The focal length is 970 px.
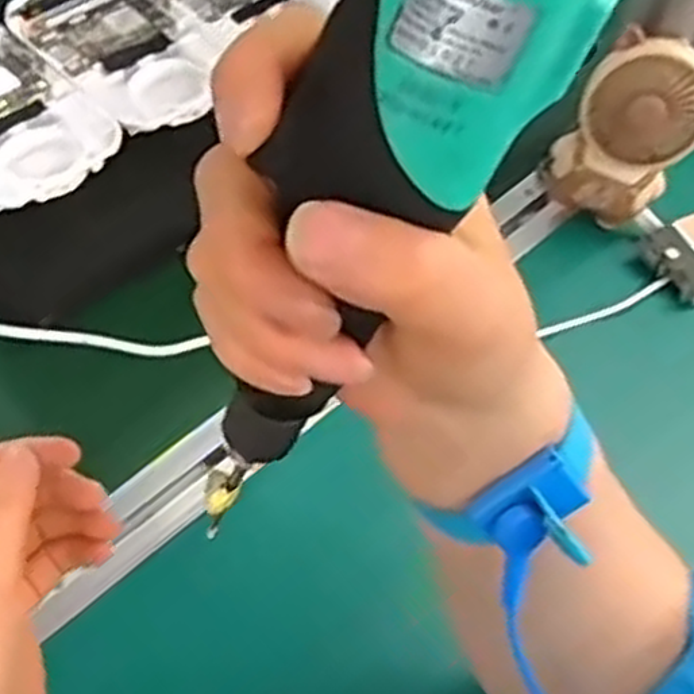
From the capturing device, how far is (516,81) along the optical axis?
0.19 meters

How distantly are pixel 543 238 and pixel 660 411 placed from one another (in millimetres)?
128

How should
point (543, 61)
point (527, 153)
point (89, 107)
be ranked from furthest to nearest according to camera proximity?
point (527, 153)
point (89, 107)
point (543, 61)

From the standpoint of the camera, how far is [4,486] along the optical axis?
0.37 meters

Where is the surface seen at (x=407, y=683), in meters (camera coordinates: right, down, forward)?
(0.027, 0.156, 0.449)

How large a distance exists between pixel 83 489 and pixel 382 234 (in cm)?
24.4

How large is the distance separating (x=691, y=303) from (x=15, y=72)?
1.407ft

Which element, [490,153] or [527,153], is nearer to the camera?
[490,153]

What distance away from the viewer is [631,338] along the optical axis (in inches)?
24.01

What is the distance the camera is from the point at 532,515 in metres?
0.30

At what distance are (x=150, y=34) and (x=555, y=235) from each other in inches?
11.30

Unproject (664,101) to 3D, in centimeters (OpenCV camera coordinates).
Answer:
(16.9, -13.1, 56.8)

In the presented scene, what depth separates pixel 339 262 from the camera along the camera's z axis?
203 millimetres

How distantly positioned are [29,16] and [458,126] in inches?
20.29

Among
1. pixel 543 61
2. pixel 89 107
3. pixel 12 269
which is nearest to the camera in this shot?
pixel 543 61

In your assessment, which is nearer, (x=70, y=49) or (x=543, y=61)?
(x=543, y=61)

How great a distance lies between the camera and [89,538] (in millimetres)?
403

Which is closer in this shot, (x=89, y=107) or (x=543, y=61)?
(x=543, y=61)

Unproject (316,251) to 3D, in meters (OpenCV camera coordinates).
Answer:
(-0.007, -0.019, 0.202)

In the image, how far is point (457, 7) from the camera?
0.589 ft

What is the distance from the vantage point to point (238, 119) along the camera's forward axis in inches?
7.76

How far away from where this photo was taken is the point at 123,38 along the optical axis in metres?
0.62

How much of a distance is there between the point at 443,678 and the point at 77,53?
434mm
